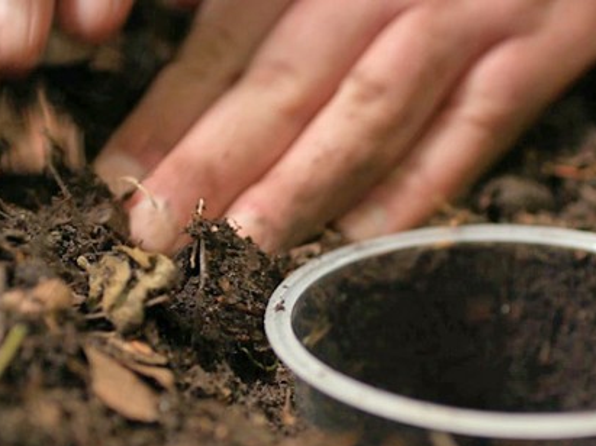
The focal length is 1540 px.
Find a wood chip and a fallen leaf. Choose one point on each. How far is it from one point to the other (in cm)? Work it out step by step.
Wood chip: at (121, 388), depth ≈ 27.6 cm
Fallen leaf: at (126, 284), depth ≈ 30.2 cm
Difference across the image ≈ 2.0 cm
Depth difference = 30.2 − 27.6 = 2.6 cm
Distance = √(difference across the image² + depth difference²) = √(2.0² + 2.6²) = 3.3 cm
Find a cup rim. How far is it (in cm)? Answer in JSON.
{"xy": [521, 420], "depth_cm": 26.1}
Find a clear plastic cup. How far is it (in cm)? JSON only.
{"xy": [522, 351], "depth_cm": 34.6}
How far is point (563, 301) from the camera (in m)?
0.344
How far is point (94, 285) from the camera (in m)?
0.301
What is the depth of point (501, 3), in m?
0.368
